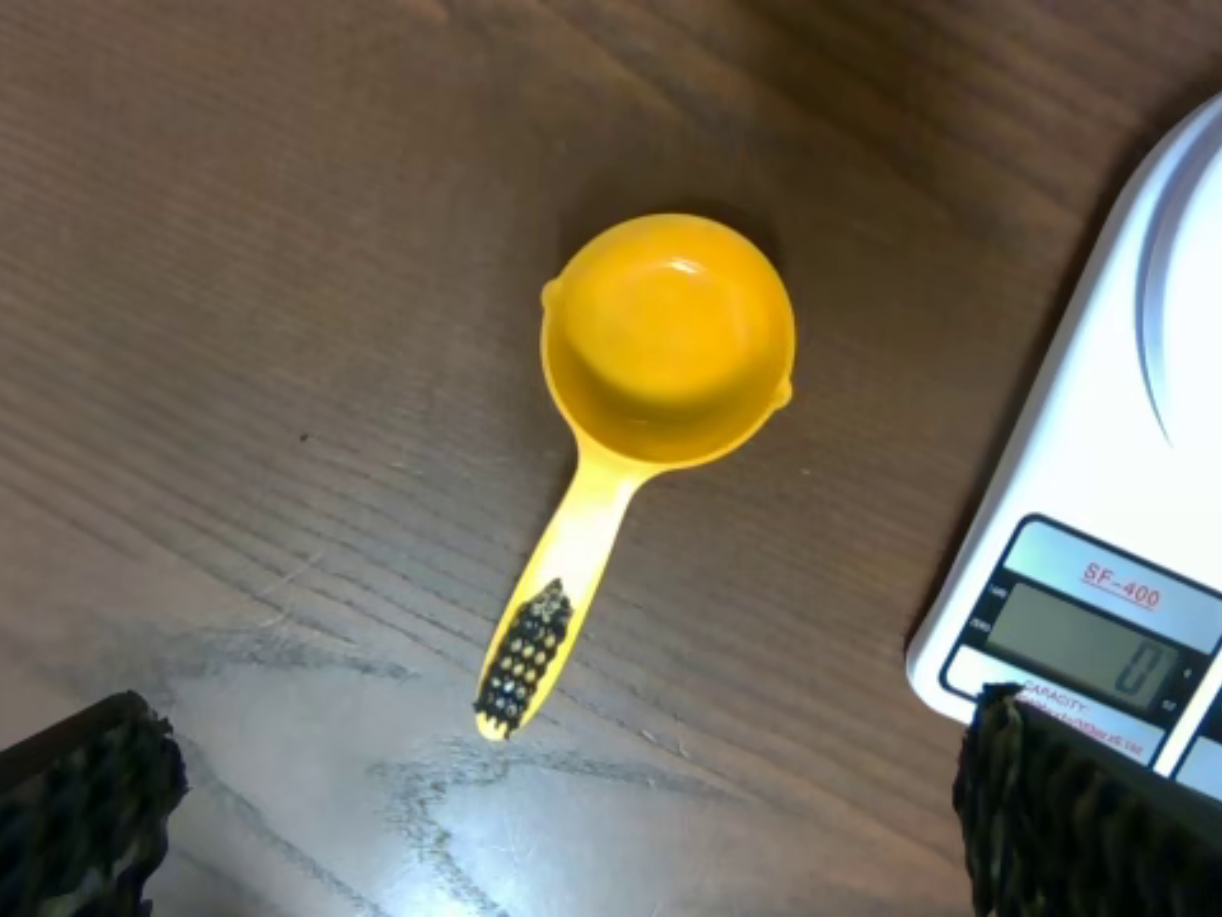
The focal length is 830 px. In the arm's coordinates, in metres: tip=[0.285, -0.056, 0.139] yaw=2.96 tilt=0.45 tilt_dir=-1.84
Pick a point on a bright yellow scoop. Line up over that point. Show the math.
Bright yellow scoop: pixel (670, 337)
Spot straight below the gripper: (548, 580)
Error right in the image ≈ 0.034 m
Error up in the image ≈ 0.068 m
Image right, in the arm's axes = (cos(yaw), sin(yaw)) = (cos(2.96), sin(2.96)) = (-0.984, 0.181)
Image up, in the arm's axes = (-sin(yaw), cos(yaw)) = (-0.181, -0.984)
Move = error right · image right + error up · image up = 0.034 · (-0.984, 0.181) + 0.068 · (-0.181, -0.984) = (-0.046, -0.061) m
New position = tip + move = (0.285, -0.056) + (-0.046, -0.061) = (0.239, -0.117) m
Length of the move = √((-0.046)² + (-0.061)²) = 0.076 m
Lined up before moving (within 0.02 m)? 0.076 ≥ 0.02, so no
